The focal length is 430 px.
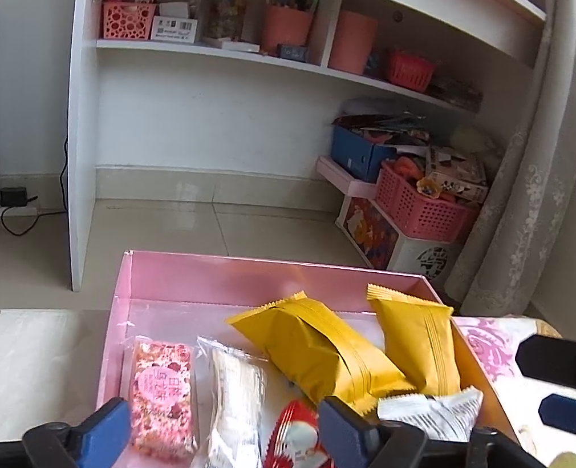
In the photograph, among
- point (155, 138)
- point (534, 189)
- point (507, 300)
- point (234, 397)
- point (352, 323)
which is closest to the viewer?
point (234, 397)

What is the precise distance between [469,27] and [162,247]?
0.810m

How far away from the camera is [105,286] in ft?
2.577

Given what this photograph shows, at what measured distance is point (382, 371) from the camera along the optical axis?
24.5 cm

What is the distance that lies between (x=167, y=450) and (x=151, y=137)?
97.9cm

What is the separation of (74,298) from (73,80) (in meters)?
0.409

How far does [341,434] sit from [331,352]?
0.137 meters

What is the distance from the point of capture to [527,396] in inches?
12.95

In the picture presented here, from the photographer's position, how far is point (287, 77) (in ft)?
3.511

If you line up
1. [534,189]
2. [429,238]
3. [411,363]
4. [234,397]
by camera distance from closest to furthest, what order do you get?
[234,397] < [411,363] < [534,189] < [429,238]

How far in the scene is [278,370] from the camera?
28.2cm

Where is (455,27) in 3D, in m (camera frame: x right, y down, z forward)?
(0.320, -0.392, 0.681)

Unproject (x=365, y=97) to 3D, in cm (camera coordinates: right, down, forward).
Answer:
(22.3, -38.5, 114.3)

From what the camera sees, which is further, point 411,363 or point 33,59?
point 33,59

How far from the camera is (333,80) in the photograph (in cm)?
110.3

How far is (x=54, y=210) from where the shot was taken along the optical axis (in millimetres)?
965

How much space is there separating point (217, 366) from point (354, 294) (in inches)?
6.02

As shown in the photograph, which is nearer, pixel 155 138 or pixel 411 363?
pixel 411 363

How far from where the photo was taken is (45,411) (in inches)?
8.09

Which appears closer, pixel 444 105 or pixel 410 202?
pixel 410 202

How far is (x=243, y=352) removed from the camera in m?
0.285

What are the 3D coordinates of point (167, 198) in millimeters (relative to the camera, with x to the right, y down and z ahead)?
(-326, -103, 1137)

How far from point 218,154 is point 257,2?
0.431m
